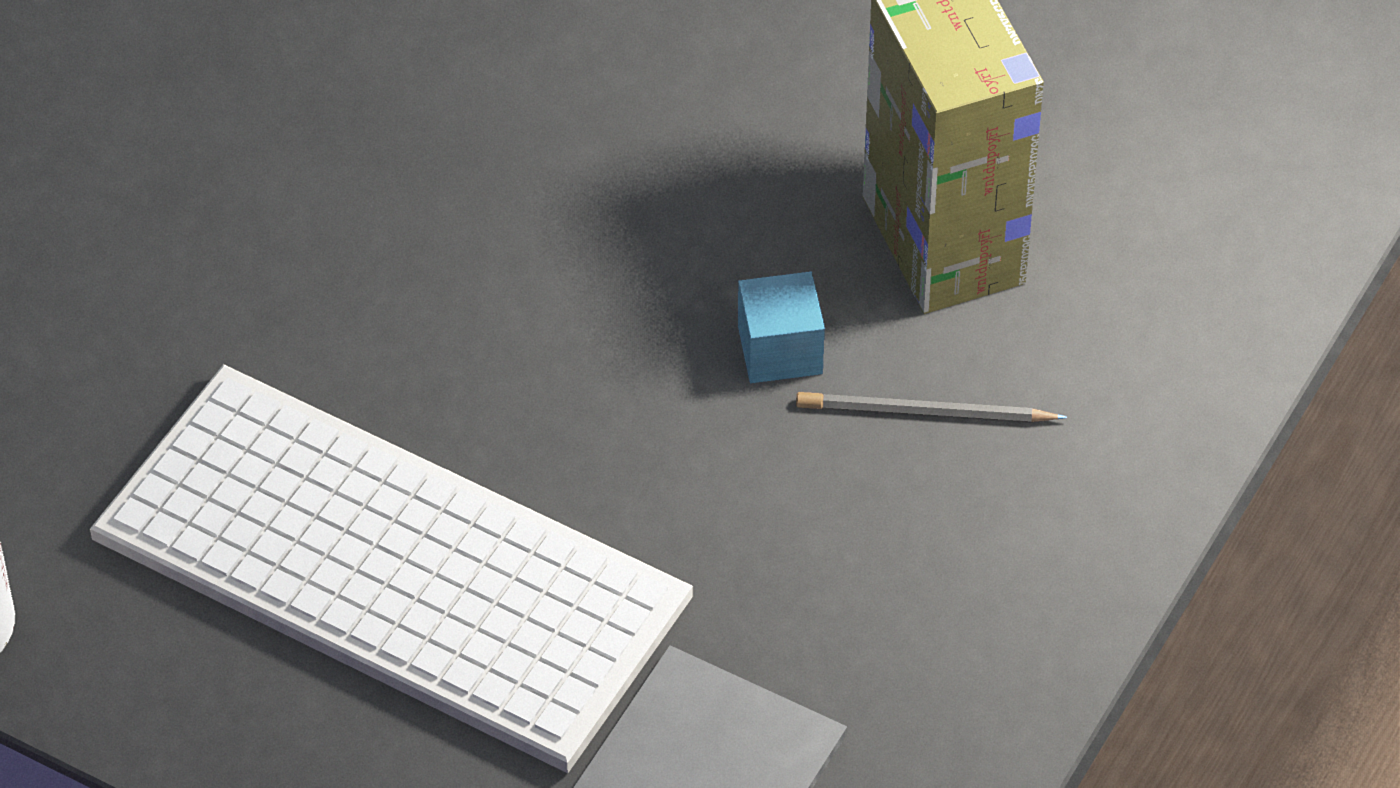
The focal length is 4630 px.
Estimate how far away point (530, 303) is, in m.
2.612
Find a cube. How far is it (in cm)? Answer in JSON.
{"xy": [780, 327], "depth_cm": 254.9}
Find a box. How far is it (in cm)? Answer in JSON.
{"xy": [951, 146], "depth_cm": 249.7}
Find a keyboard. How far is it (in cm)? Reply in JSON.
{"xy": [394, 566], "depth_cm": 248.0}
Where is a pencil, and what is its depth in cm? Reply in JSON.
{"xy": [922, 407], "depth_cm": 255.7}
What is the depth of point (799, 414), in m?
2.564
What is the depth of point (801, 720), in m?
2.432
